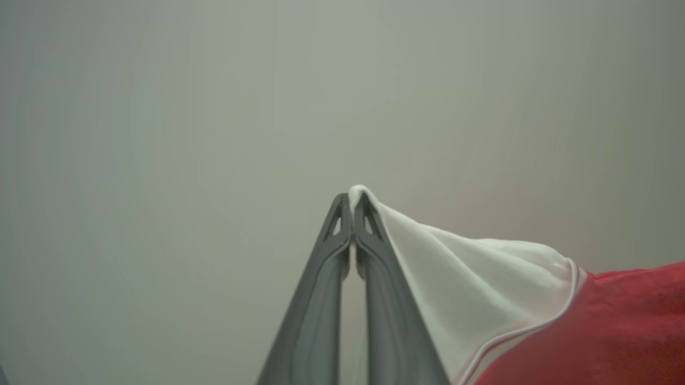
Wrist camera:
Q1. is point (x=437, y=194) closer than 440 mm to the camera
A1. Yes

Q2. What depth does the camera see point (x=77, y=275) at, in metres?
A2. Close to 0.277 m.

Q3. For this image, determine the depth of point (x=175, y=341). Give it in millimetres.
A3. That's 292 mm.

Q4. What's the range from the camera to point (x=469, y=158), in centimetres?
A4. 29.1 cm from the camera.

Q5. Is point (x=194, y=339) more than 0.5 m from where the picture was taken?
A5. No

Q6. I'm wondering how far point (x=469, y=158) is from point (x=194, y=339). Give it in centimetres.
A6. About 37.6 cm.

